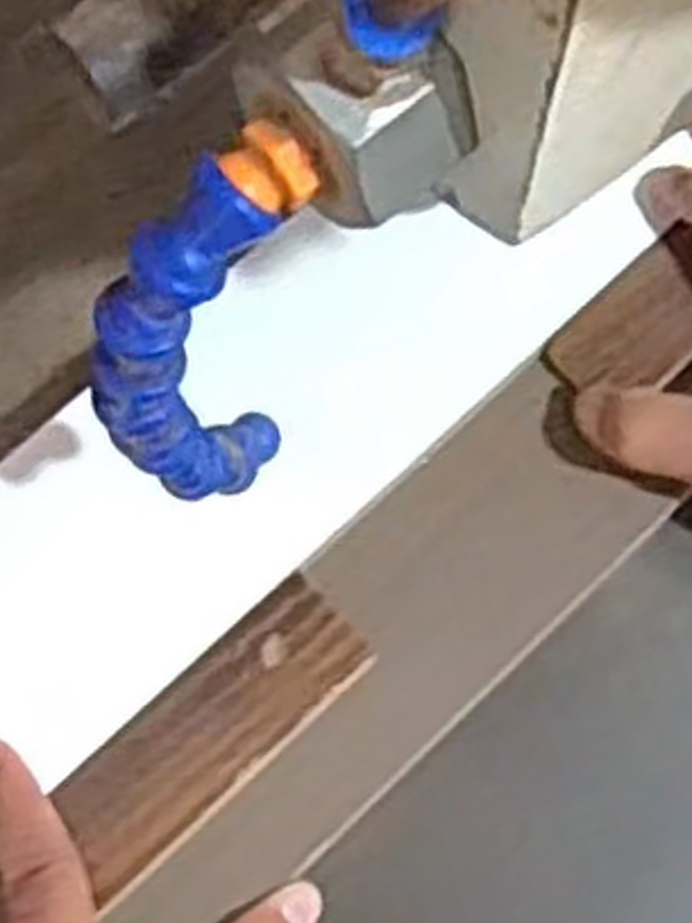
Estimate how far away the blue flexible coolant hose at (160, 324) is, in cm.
29.0
